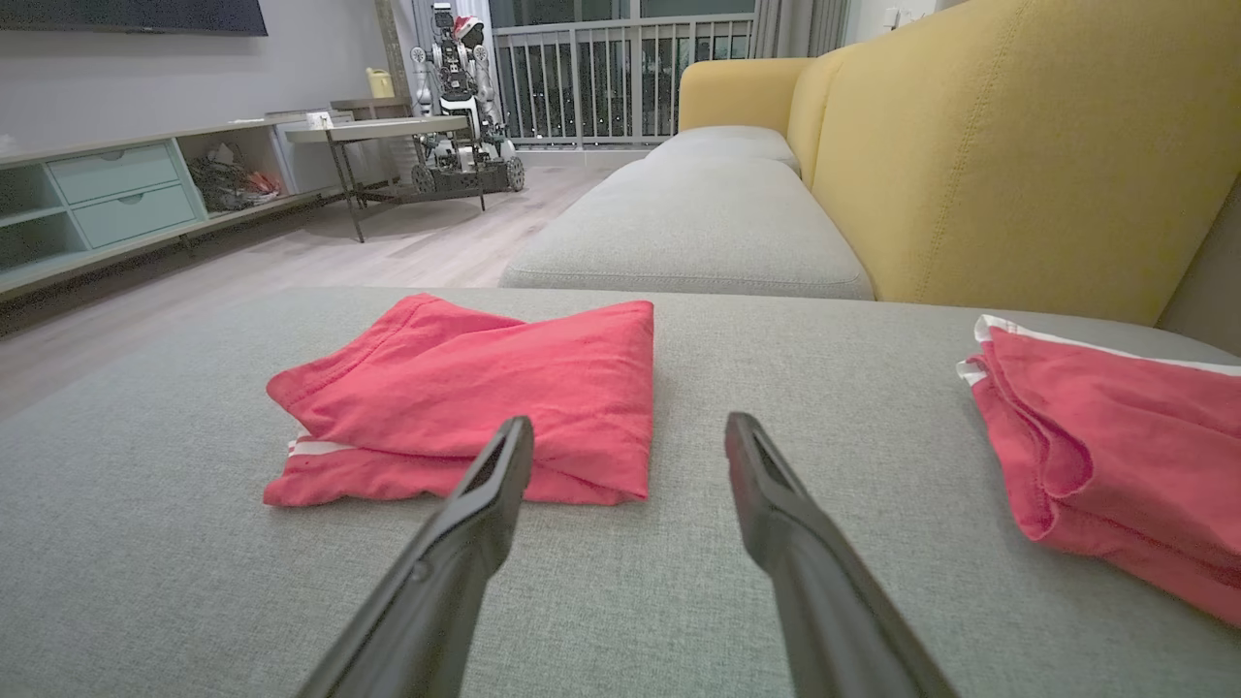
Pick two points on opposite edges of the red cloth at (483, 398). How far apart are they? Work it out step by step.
True size ≈ 22.6 cm
Endpoints: (274, 400), (651, 398)
Size in pixels = √((651 − 274)² + (400 − 398)²) = 377 px
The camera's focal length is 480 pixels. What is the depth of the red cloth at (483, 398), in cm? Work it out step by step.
Depth = focal length × true size / size in pixels = 480 × 22.6 / 377 = 28.8 cm
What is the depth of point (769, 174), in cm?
117.2
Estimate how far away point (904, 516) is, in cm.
22.6
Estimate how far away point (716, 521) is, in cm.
22.4
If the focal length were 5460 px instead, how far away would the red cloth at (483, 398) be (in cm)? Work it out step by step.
Depth = focal length × true size / size in pixels = 5460 × 22.6 / 377 = 327.3 cm
